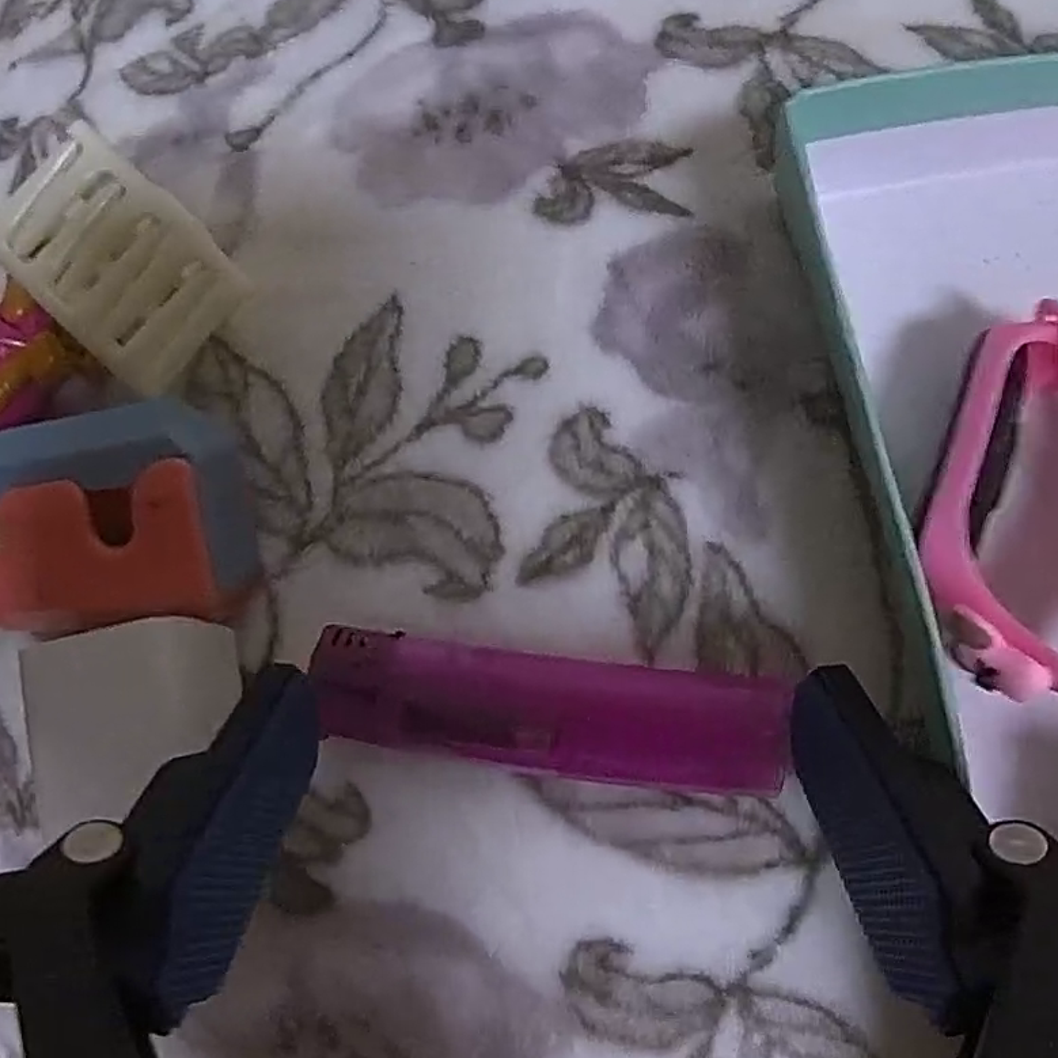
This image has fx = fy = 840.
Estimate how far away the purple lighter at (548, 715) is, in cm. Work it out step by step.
Physical size ≈ 1.9 cm
Opposite edges: (542, 772), (556, 656)
Apparent size = √((556 - 542)² + (772 - 656)²) = 117 px
Distance from the camera = focal length × physical size / apparent size = 840 × 1.9 / 117 = 13.6 cm
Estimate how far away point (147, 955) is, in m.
0.060
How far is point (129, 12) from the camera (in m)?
0.223
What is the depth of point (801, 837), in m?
0.123
